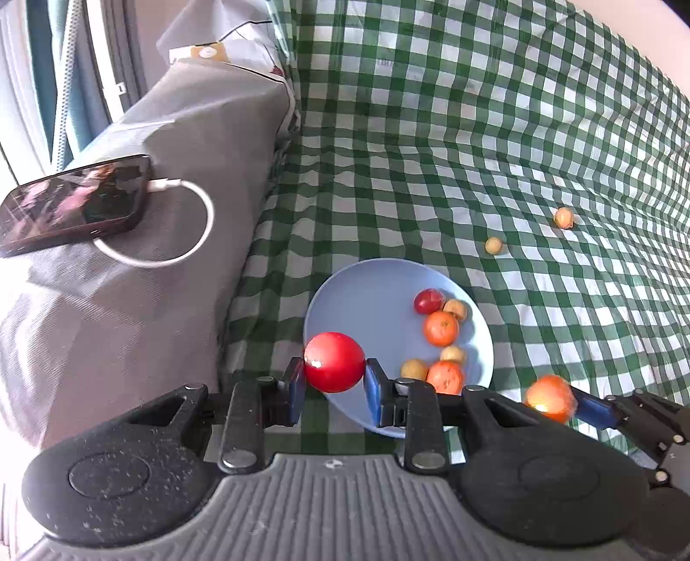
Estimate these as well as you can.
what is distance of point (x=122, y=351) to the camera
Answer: Estimated at 15.0 cm.
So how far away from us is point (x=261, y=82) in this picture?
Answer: About 35.0 cm.
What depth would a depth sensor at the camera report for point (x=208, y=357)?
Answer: I'd estimate 20.9 cm.
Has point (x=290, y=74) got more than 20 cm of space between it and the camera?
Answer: yep
